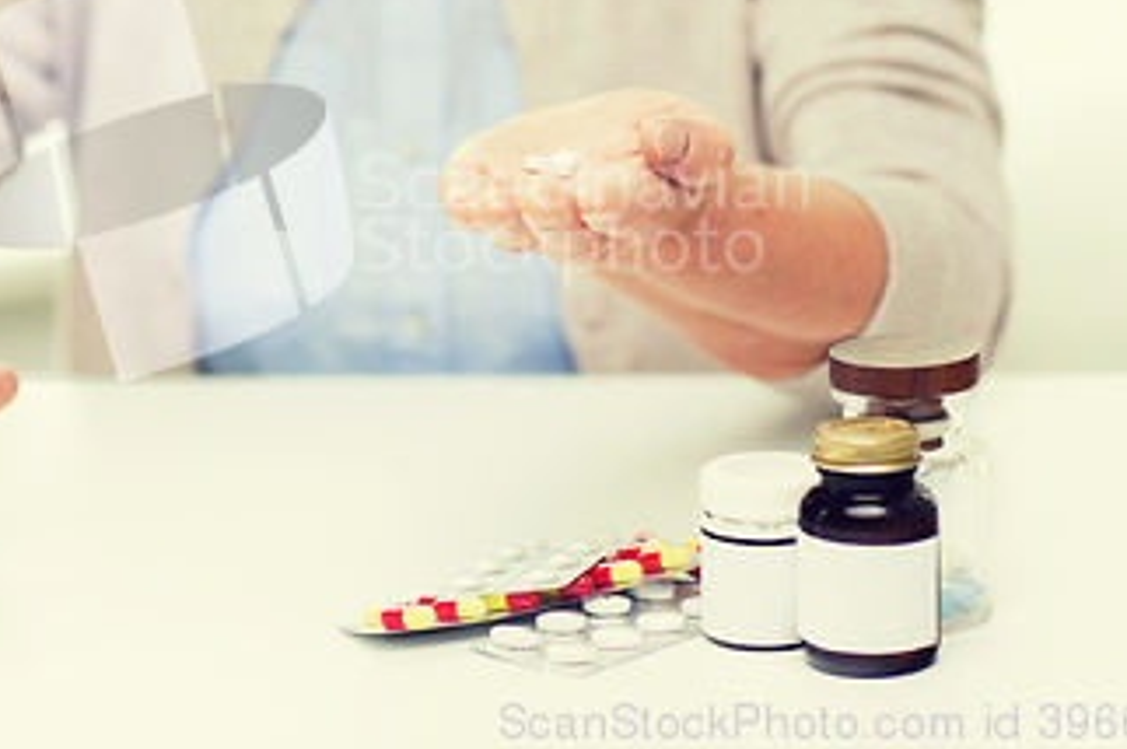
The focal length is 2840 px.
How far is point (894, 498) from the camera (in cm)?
82.3
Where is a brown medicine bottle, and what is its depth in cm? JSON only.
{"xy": [869, 551], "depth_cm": 82.4}
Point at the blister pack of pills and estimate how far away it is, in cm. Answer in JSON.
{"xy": [526, 582], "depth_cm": 89.6}
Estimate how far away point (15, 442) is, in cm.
109.3
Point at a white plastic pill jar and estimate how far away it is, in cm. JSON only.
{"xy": [750, 547], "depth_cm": 85.8}
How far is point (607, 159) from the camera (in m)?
0.870
